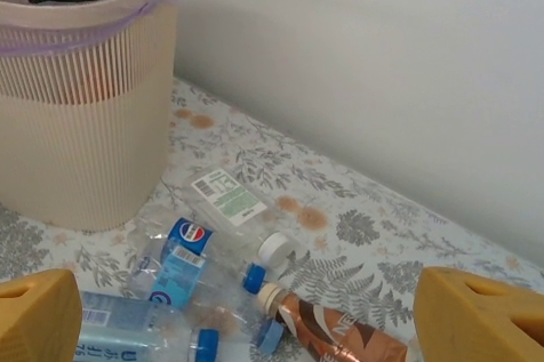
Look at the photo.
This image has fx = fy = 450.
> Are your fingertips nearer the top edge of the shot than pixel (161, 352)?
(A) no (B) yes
(B) yes
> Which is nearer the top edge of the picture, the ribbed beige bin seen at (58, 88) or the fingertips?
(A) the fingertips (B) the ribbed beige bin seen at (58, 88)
(B) the ribbed beige bin seen at (58, 88)
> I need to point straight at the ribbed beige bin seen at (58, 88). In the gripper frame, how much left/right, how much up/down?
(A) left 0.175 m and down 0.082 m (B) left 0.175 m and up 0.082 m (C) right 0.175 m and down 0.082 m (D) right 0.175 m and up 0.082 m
(A) left 0.175 m and down 0.082 m
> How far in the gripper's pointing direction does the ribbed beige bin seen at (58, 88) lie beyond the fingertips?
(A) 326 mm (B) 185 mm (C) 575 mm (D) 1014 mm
(A) 326 mm
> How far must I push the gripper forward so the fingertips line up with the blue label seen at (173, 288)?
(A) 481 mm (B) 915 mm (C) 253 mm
(C) 253 mm
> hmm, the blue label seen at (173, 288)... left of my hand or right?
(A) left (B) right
(A) left
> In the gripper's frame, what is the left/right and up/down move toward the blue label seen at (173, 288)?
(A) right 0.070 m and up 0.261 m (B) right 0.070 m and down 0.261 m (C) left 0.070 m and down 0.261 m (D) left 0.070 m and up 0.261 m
(C) left 0.070 m and down 0.261 m
